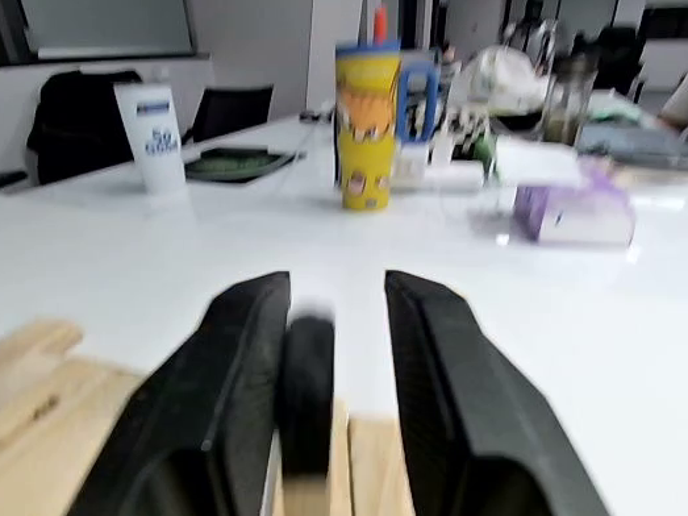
From the lens, pixel (582, 206) is about 44.3 centimeters away.
The 3D distance between pixel (101, 431) and pixel (59, 428) comes to 2.4 centimeters.
Comparing pixel (59, 428) and pixel (671, 323), the smaller distance from the camera belongs to pixel (59, 428).
The image puts pixel (541, 248) at a depth of 46.0 centimeters.
Pixel (280, 295) appears at a camera distance of 8.8 centimeters.
In camera coordinates, pixel (101, 431) has a depth of 20.0 centimeters.
distance from pixel (541, 248) to pixel (671, 323) is roughly 15.4 centimeters
The image puts pixel (465, 223) at a depth of 53.5 centimeters.
